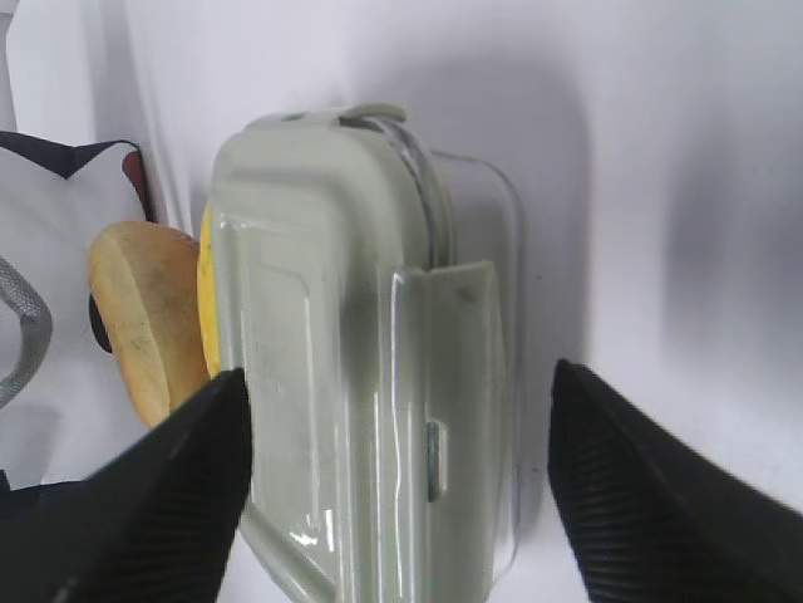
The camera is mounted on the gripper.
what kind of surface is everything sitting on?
A plain, pale, smooth surface

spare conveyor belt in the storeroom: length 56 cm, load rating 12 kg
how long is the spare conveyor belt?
The spare conveyor belt is 56 cm long.

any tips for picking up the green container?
Grip it gently across its sides and avoid pulling on the latch so it doesn't pop open.

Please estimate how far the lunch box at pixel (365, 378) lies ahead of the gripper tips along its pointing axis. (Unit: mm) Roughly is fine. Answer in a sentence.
Projected onto the approach axis, the distance from the fingertips to the lunch box at pixel (365, 378) comes to 20 millimetres.

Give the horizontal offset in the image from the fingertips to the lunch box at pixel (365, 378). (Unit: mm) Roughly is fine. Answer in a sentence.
Seen from the wrist camera, the lunch box at pixel (365, 378) is offset from the fingertips by 7 millimetres left.

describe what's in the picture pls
A pale green plastic container with a clip-style latch sits on a pale surface between two dark gripper fingers, with a tan, rounded object and something yellow beside it and a white and black item at the left edge.

